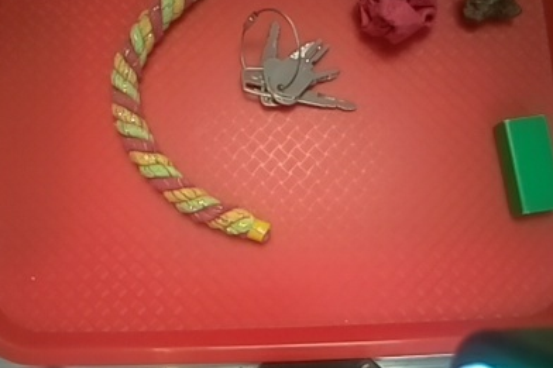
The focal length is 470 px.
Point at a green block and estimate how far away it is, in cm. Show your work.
Pixel: (529, 165)
Edges: (519, 118), (539, 213)
Size in the image = √((539 − 519)² + (213 − 118)²) = 97 px
Actual size ≈ 6.1 cm
Depth = focal length × actual size ÷ size in the image = 470 × 6.1 ÷ 97 = 29.6 cm
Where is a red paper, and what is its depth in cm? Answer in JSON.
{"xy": [399, 4], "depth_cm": 27.2}
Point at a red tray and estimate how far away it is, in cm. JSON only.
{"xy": [278, 315], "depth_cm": 29.1}
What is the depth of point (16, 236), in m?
0.290
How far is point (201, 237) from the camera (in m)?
0.293
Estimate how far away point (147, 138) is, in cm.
29.2
